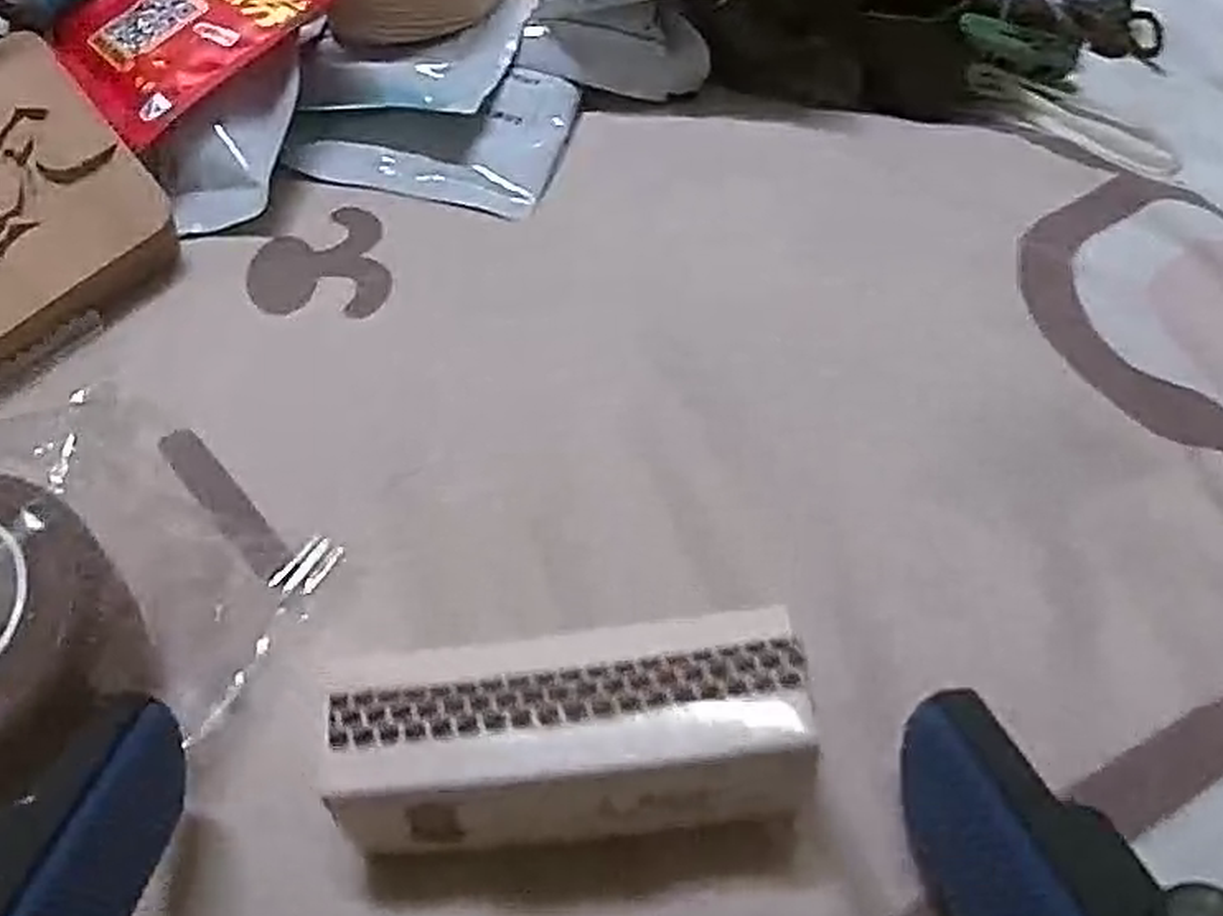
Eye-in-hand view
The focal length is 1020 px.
To help a person at the camera spot the small wooden block at (571, 755), should I tell them it's right or left of the red packet at (200, 30)? -> Right.
For a viewer looking at a mirror reflection of this photo, which item sits on the right-hand side, the small wooden block at (571, 755) or the red packet at (200, 30)? -> The red packet.
Would a line sliding down from the top of the photo reach the small wooden block at (571, 755) before the red packet at (200, 30)? -> No.
If the camera may only move in a straight line, which of the small wooden block at (571, 755) or the red packet at (200, 30) is the shorter trip to bump? -> The small wooden block.
If the photo were rotated 90 degrees clockwise, which would be further left: the small wooden block at (571, 755) or the red packet at (200, 30)? -> The small wooden block.
